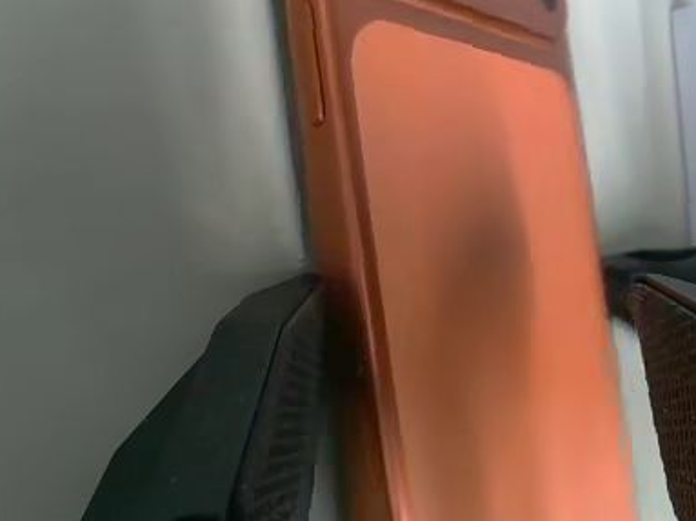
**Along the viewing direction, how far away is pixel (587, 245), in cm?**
15.0 cm

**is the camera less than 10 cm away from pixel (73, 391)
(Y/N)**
Y

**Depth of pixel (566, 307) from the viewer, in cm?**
13.9 cm

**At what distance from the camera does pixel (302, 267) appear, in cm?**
10.4 cm

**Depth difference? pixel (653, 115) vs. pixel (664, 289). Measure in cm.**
11.2 cm

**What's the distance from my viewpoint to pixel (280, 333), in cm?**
8.7 cm

